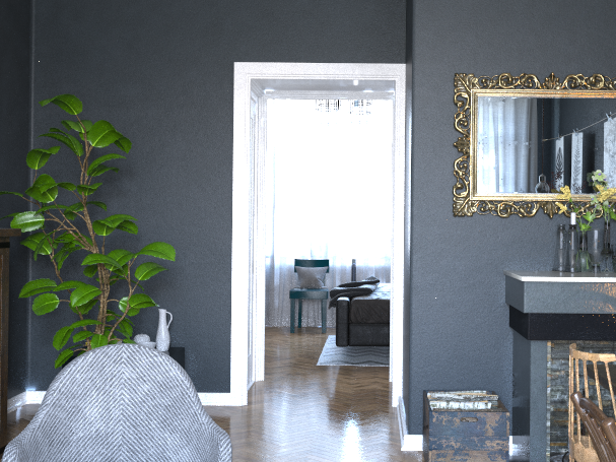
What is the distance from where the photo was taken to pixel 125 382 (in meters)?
2.96

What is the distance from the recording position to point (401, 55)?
19.6ft

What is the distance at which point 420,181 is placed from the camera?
15.8 feet

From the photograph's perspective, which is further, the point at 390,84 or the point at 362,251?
the point at 362,251

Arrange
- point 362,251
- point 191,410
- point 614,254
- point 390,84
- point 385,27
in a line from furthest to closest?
point 362,251
point 390,84
point 385,27
point 614,254
point 191,410

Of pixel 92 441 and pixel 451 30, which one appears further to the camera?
pixel 451 30

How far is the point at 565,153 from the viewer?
187 inches

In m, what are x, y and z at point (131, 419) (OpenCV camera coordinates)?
(-0.56, 0.61, 2.94)

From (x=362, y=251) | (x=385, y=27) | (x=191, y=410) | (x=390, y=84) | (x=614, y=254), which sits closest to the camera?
(x=191, y=410)

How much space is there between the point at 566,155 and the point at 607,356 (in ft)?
7.96

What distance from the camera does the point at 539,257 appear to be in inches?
188

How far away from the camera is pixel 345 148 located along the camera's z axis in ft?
34.5

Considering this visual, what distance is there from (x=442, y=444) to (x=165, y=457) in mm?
1738

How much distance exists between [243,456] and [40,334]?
2.09 meters

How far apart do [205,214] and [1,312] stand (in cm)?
172

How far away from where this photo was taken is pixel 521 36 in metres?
4.78

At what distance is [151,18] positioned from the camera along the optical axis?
20.0 feet

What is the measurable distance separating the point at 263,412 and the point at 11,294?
5.80 feet

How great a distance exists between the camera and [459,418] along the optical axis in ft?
13.9

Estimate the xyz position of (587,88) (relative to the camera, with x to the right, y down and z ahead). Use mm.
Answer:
(1500, -765, 4741)

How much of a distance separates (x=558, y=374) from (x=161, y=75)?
10.6 feet

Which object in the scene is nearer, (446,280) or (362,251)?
(446,280)

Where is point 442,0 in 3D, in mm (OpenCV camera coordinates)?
(730, -1246, 4811)
